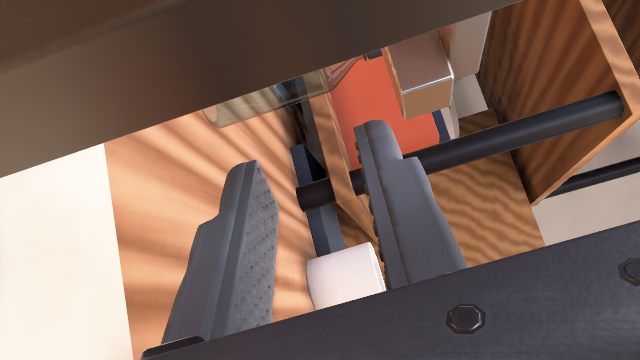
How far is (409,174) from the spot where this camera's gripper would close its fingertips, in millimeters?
47

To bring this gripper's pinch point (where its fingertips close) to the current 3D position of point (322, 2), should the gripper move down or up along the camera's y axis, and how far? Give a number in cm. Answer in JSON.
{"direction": "up", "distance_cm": 3.0}

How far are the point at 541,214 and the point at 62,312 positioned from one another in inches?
61.84

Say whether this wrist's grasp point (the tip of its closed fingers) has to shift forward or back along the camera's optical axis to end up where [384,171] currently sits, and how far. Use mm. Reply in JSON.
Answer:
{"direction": "back", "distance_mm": 37}

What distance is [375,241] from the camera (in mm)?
1299

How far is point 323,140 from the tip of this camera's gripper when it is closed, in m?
0.63

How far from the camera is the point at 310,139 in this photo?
5.794 feet

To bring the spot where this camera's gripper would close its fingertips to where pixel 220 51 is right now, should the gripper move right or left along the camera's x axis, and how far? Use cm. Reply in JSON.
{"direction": "left", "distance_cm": 1.8}

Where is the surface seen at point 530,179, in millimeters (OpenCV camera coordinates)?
(560, -1, 1303)

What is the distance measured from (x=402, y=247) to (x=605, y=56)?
770 millimetres

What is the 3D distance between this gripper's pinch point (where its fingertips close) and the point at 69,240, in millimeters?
124

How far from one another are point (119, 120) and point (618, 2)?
1.64 m

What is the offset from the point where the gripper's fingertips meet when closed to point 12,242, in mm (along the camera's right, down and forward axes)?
(-112, 27, 25)

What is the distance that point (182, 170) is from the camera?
1.246 feet

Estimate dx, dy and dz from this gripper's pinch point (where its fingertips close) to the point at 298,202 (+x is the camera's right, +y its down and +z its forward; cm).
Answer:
(-3.3, 3.9, 62.4)

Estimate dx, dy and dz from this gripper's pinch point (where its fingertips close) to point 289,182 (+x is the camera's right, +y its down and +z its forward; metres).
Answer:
(-0.046, 0.007, 0.603)

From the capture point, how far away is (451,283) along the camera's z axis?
2.56 inches

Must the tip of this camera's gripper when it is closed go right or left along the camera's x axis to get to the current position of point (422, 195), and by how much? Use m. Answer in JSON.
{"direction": "right", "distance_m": 0.024}

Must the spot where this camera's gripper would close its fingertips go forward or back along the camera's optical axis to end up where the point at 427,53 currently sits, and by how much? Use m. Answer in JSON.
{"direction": "forward", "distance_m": 0.090}

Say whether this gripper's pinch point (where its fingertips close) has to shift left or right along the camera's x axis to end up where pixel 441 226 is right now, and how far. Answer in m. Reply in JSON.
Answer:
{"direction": "right", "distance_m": 0.025}
